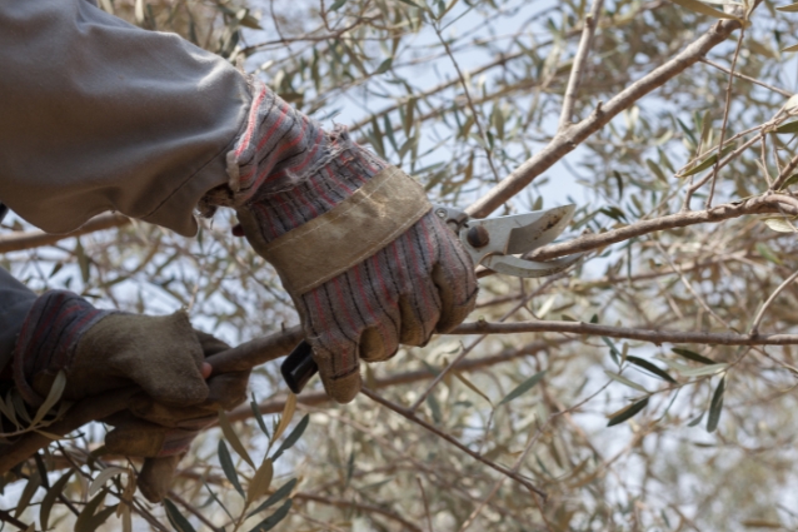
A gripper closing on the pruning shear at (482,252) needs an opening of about 5.1 centimeters.
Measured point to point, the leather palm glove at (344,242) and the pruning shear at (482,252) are 9.1 centimeters apart.
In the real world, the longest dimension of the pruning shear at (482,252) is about 20.6 centimeters.
